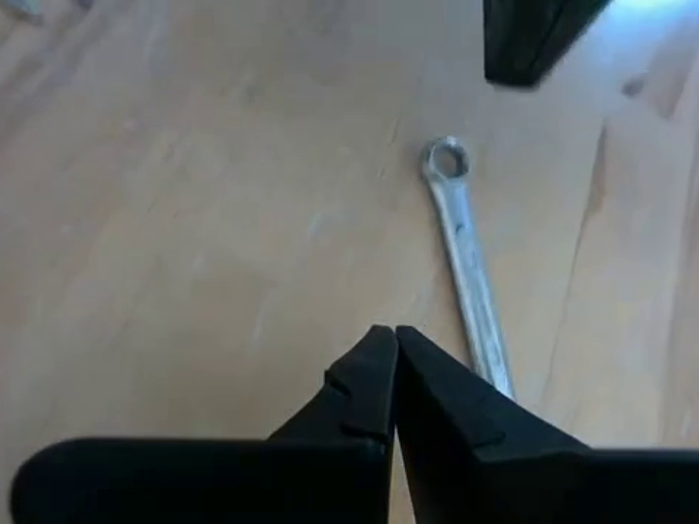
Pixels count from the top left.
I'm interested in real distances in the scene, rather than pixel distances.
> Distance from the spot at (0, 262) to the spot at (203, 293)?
4.7 cm
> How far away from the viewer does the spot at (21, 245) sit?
10.9 cm
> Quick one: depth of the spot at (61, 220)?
11.4 cm
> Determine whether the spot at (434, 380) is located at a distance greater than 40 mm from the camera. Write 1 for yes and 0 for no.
1
